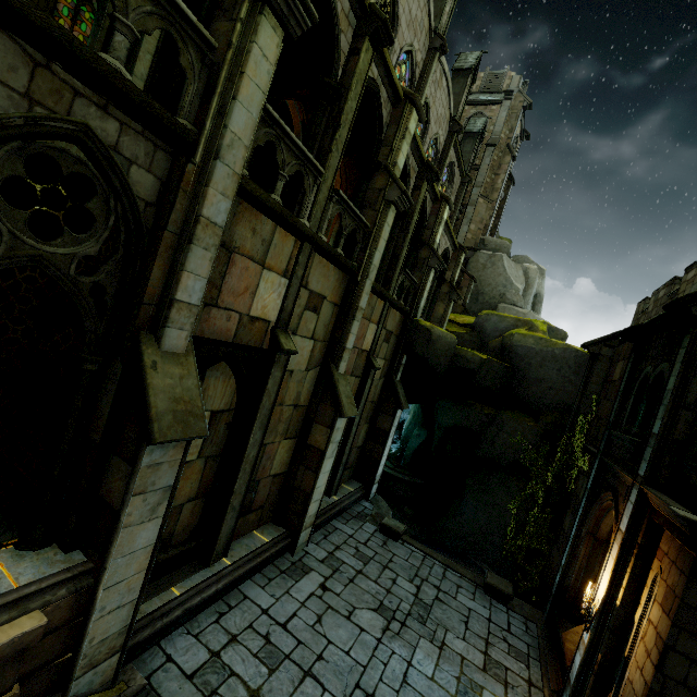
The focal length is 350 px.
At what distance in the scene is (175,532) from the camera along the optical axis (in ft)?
24.2

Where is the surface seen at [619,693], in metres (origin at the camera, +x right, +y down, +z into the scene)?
(5.22, 6.65, 6.72)

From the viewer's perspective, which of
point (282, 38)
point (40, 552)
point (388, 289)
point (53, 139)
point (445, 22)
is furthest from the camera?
point (445, 22)

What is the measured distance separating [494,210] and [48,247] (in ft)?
109

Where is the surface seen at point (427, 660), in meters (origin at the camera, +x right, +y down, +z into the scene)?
(1.86, 7.36, 8.22)

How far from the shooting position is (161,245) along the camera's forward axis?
5.04m

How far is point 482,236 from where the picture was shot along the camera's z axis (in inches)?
1187

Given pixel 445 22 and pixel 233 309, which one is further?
pixel 445 22

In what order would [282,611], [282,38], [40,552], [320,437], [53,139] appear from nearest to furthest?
[53,139] < [40,552] < [282,38] < [282,611] < [320,437]

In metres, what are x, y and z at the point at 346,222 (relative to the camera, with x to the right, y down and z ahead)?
(-0.04, -3.46, 9.58)

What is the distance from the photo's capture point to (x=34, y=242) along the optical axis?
13.7ft

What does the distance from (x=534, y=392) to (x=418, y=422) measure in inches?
302

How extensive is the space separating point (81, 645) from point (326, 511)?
327 inches

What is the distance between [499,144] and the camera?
30734 mm

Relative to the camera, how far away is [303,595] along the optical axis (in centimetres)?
900

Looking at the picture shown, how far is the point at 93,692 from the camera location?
532cm

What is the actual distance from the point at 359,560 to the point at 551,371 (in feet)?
44.2

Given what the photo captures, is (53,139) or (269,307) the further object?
(269,307)

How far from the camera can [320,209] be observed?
8.47 metres

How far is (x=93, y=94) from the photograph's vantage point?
4148 millimetres

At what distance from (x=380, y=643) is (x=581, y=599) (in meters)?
6.33

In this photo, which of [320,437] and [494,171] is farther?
[494,171]

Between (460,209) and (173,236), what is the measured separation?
98.3 ft
